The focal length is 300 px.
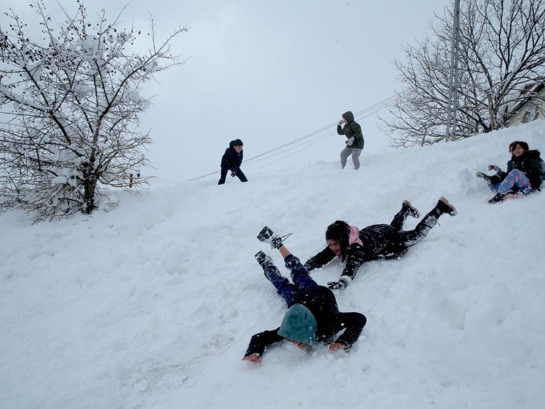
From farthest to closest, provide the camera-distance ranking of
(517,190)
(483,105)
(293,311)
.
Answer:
(483,105) → (517,190) → (293,311)

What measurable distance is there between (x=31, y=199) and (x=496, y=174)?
8760mm

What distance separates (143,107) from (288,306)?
18.7ft

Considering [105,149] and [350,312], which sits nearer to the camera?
[350,312]

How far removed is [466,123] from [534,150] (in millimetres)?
11646

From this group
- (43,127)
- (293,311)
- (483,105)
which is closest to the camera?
(293,311)

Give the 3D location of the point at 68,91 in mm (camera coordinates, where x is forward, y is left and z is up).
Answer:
(5879, 4083, 2252)

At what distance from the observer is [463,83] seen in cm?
1493

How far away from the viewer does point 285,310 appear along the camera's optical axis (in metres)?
3.45

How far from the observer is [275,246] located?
13.4 ft

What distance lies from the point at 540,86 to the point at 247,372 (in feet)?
60.0

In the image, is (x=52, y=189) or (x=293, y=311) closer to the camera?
(x=293, y=311)

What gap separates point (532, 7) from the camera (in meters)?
13.0

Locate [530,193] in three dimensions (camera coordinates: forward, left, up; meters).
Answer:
(4.36, -3.72, 0.15)

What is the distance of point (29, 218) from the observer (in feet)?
19.3

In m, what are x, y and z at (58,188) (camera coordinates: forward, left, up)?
(5.96, 4.34, 0.32)

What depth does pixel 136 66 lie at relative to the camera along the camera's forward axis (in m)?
6.46

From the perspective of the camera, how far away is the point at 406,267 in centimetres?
349

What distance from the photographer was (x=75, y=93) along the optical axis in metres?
6.09

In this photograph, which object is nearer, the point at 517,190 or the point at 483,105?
the point at 517,190

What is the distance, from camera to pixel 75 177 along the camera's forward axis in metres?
5.99

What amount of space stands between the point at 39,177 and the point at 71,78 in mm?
2130

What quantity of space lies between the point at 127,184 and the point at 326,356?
6.07 metres
